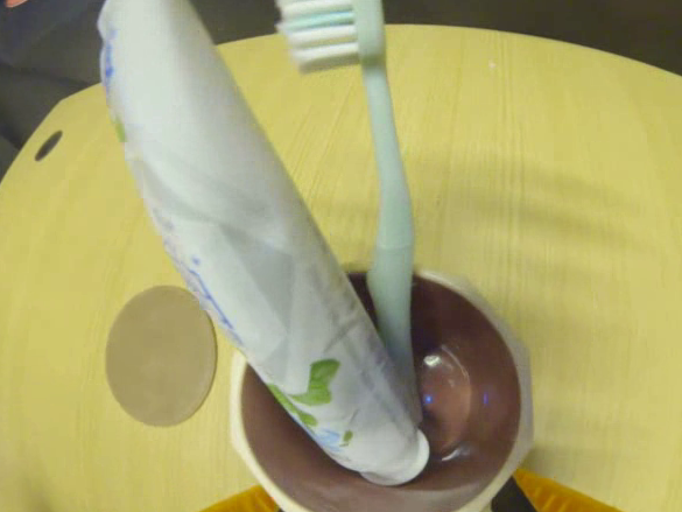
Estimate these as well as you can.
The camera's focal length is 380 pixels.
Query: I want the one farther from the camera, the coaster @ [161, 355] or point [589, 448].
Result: the coaster @ [161, 355]
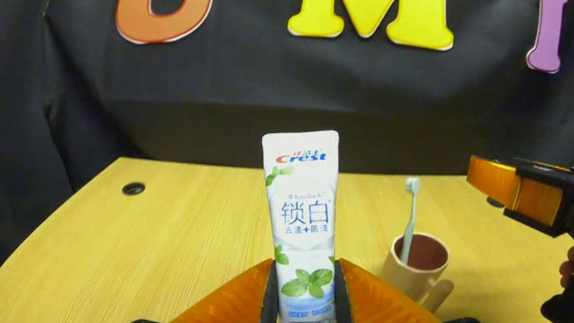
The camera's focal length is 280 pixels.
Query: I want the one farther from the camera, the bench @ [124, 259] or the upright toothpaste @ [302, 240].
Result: the bench
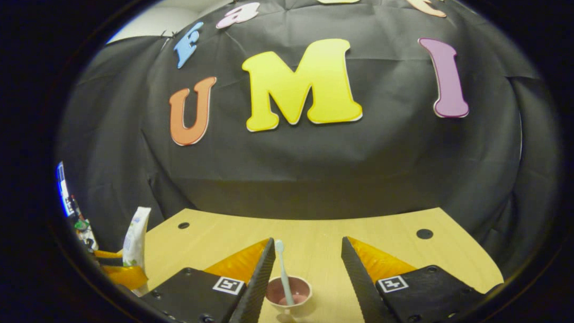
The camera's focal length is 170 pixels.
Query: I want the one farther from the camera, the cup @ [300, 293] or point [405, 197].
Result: point [405, 197]
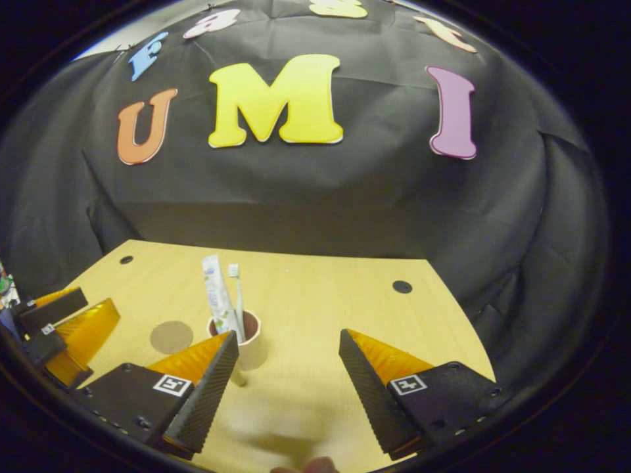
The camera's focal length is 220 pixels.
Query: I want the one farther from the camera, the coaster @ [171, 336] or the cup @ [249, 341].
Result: the coaster
